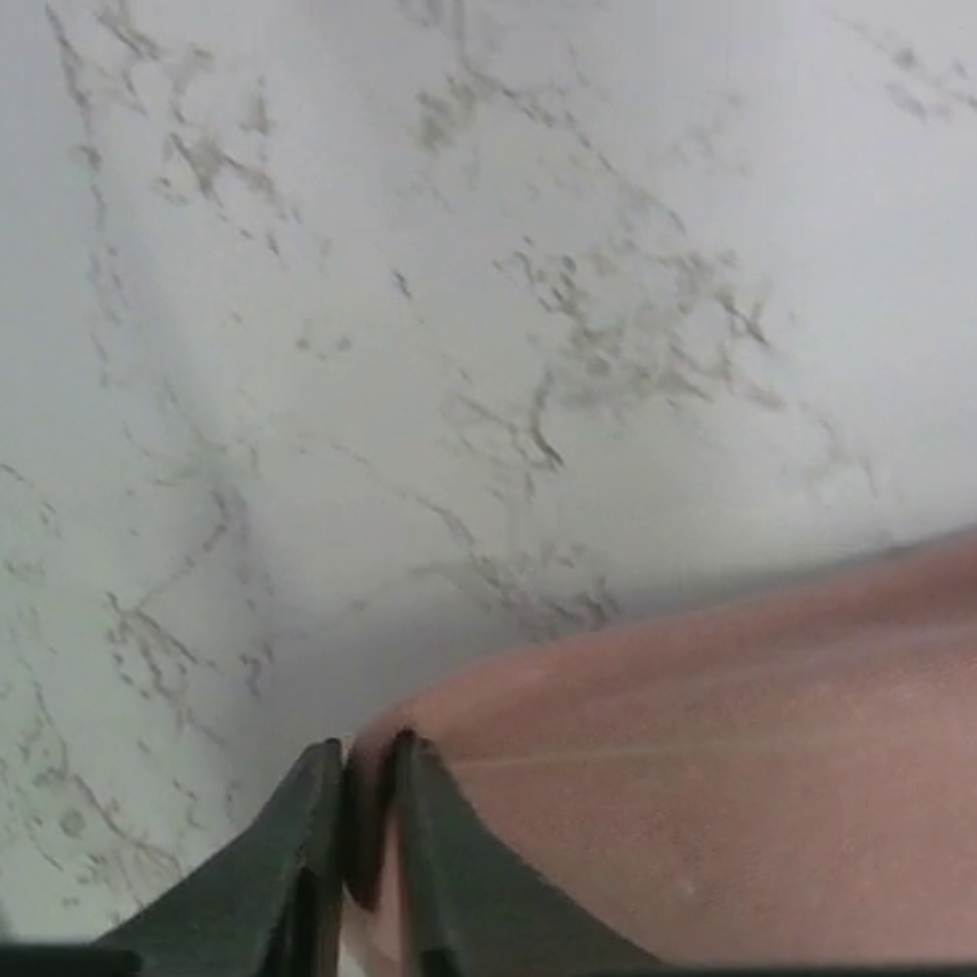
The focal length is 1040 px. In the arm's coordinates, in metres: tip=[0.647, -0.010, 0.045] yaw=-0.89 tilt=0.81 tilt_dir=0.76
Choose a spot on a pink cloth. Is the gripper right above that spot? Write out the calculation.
Pink cloth: pixel (933, 757)
Spot straight below the gripper: (372, 755)
Error right in the image ≈ 0.084 m
Error up in the image ≈ -0.001 m
Image right, in the arm's axes = (cos(yaw), sin(yaw)) = (cos(-0.89), sin(-0.89)) = (0.629, -0.777)
Image up, in the arm's axes = (-sin(yaw), cos(yaw)) = (0.777, 0.629)
Move = error right × image right + error up × image up = 0.084 × (0.629, -0.777) + (-0.001) × (0.777, 0.629) = (0.052, -0.066) m
New position = tip + move = (0.647, -0.010) + (0.052, -0.066) = (0.699, -0.076) m
Length of the move = √(0.052² + (-0.066)²) = 0.084 m
Lined up (within 0.02 m)? 0.084 ≥ 0.02, so no
